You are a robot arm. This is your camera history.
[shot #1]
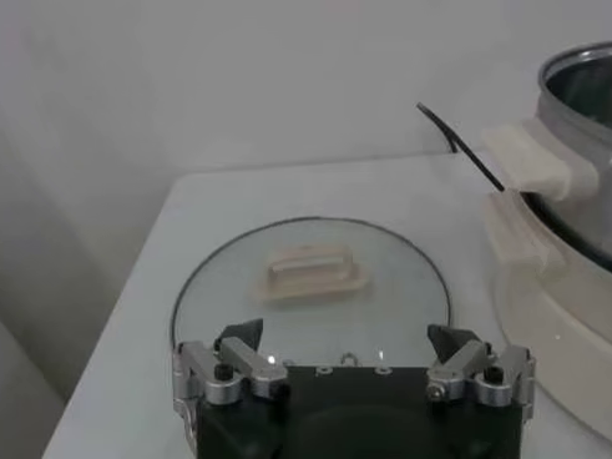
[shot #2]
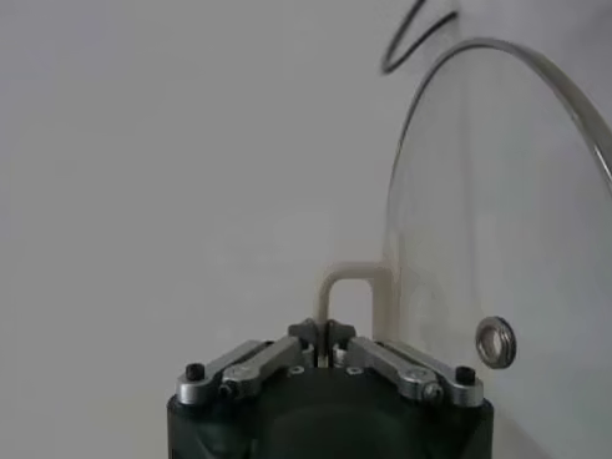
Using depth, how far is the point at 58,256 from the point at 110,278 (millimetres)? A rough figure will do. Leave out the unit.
70
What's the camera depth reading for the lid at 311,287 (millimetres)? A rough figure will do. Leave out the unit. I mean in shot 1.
400
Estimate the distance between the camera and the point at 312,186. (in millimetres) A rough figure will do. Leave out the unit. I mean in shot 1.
596
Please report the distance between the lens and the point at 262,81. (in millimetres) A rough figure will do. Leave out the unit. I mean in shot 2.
490
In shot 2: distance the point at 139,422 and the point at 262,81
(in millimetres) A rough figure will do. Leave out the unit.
441
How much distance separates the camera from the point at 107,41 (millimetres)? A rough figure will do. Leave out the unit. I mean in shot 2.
486
